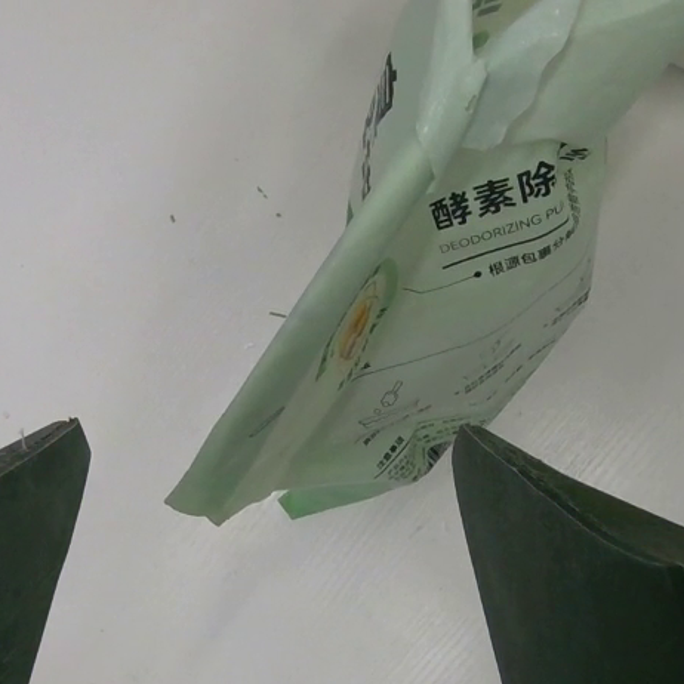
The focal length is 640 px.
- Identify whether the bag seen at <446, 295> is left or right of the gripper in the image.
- right
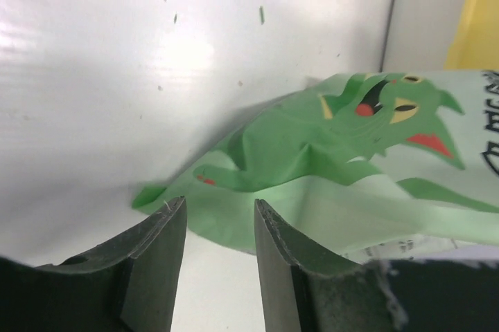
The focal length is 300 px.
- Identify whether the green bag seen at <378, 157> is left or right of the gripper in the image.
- right
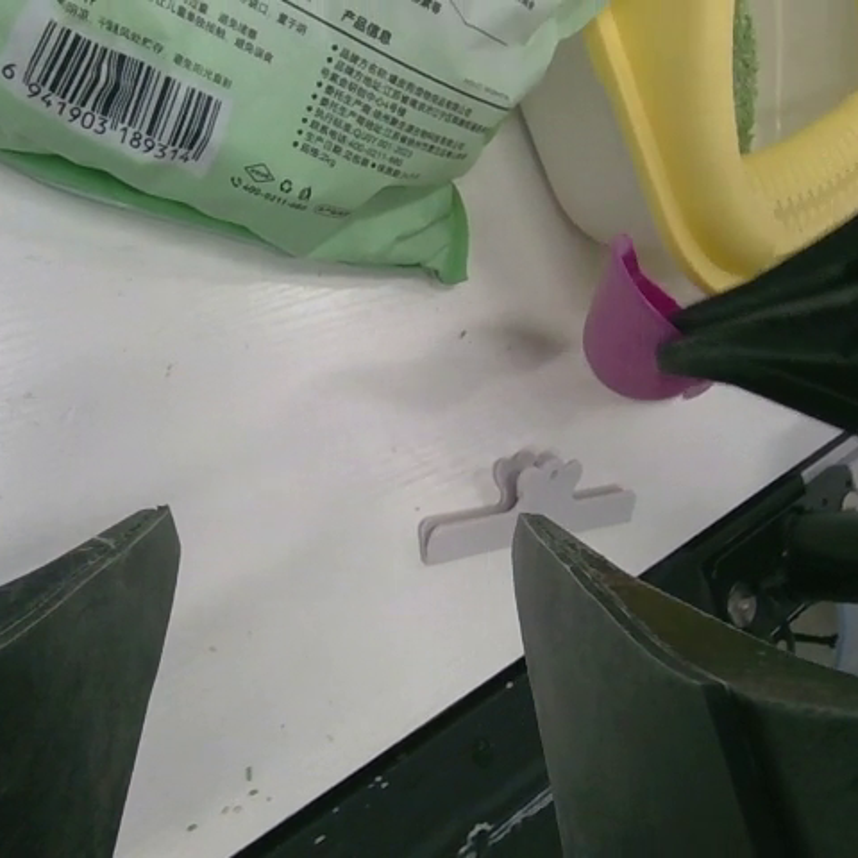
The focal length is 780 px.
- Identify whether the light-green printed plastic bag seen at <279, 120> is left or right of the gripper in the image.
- left
